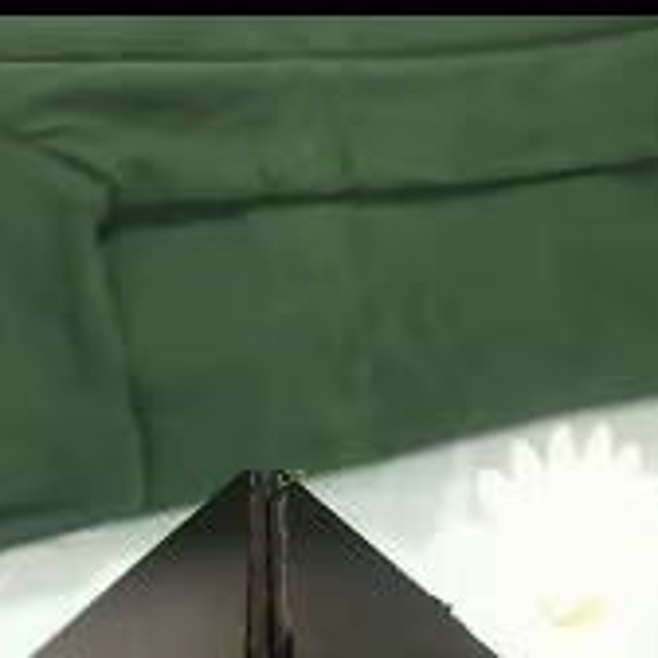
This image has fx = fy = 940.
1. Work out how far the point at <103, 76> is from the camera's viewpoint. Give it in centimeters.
About 28.2 centimeters.
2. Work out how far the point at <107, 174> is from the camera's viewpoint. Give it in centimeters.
About 28.2 centimeters.
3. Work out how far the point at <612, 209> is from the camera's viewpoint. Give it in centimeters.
About 39.6 centimeters.
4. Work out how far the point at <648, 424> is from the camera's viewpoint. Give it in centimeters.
About 39.6 centimeters.
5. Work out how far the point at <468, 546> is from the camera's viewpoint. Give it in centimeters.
About 34.2 centimeters.
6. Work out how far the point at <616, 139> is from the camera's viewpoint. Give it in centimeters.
About 40.0 centimeters.
